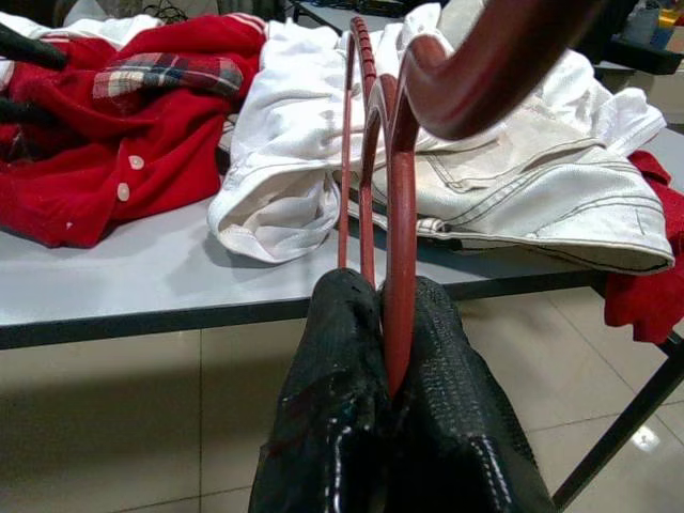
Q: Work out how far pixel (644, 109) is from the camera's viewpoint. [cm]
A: Looks like 43.2 cm.
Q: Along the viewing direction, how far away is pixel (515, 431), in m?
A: Estimated at 0.056 m.
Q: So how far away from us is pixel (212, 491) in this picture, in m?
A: Roughly 0.827 m.
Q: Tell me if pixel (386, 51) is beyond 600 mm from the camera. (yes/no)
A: no
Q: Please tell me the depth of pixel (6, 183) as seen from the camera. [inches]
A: 9.7 in from the camera.
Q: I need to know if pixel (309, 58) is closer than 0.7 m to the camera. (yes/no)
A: yes
